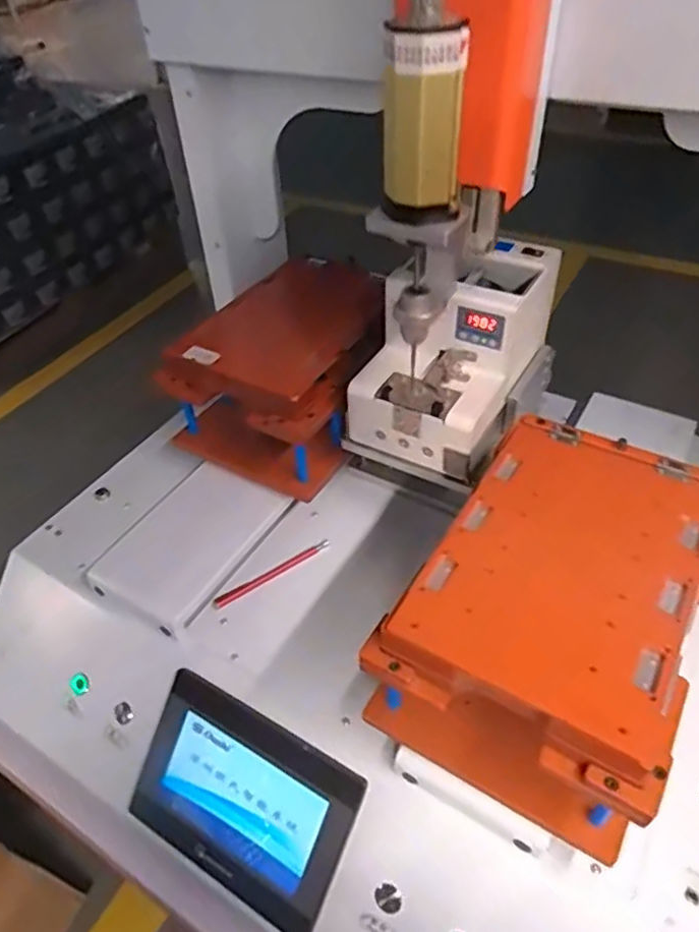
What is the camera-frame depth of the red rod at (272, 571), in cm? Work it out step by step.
Opposite edges: (212, 606), (329, 543)
Real size across the view ≈ 13.6 cm
Size in pixels = √((329 - 212)² + (606 - 543)²) = 133 px
Focal length ≈ 640 px
Distance = focal length · real size / size in pixels = 640 · 13.6 / 133 = 65.4 cm
